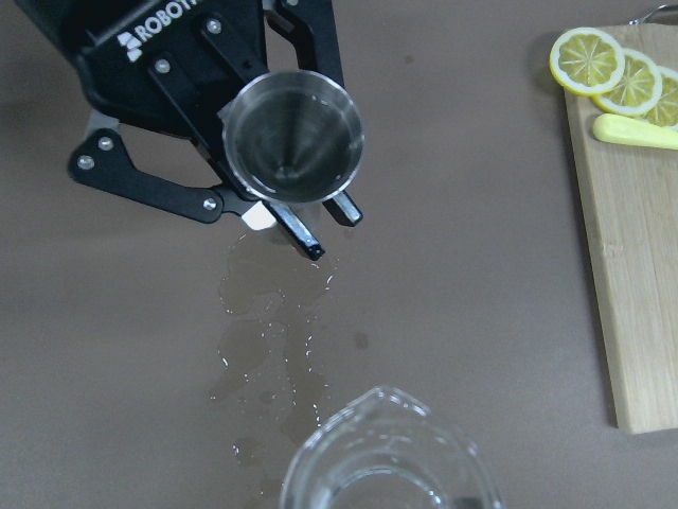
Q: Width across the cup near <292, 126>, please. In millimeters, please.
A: Just about 47 mm.
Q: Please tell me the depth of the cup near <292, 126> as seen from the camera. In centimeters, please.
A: 18.1 cm from the camera.
